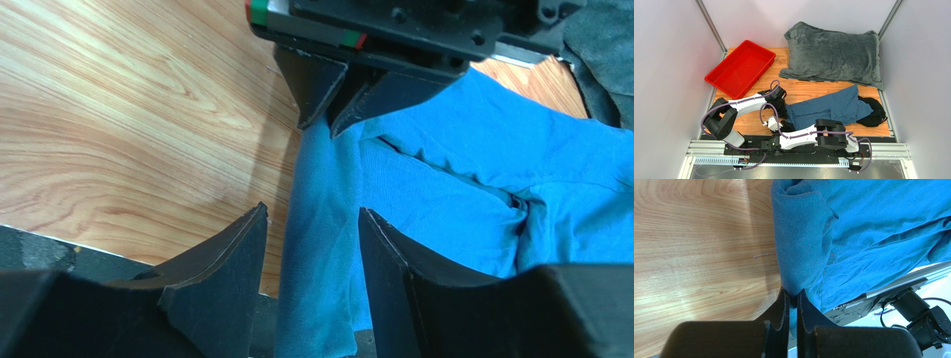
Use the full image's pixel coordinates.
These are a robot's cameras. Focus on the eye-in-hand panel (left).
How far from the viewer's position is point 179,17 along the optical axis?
154 mm

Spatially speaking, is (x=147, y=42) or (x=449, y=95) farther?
(x=449, y=95)

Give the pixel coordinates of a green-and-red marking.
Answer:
(257, 11)

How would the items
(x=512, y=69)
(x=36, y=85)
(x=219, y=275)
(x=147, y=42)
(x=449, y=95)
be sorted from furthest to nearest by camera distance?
(x=512, y=69), (x=449, y=95), (x=147, y=42), (x=36, y=85), (x=219, y=275)

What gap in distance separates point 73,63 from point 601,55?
57.6 cm

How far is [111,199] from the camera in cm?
13.6

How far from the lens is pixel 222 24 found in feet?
0.544

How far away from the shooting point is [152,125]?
0.146 meters

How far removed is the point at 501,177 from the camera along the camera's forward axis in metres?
0.305

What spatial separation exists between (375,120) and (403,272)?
0.517 ft

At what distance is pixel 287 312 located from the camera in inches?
6.40

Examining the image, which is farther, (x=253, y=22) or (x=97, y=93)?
(x=97, y=93)

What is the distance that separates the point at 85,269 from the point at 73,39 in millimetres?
95

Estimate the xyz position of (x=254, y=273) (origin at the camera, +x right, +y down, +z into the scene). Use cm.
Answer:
(-2.2, 3.7, 12.2)

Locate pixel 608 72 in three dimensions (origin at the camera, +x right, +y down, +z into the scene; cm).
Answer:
(40.5, -14.3, 43.6)

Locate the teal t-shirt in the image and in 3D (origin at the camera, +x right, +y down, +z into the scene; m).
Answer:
(446,172), at (0.111, -0.004, 0.266)

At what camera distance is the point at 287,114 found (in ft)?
0.614

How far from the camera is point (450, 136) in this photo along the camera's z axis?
27.4 cm

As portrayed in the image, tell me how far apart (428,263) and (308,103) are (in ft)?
0.246
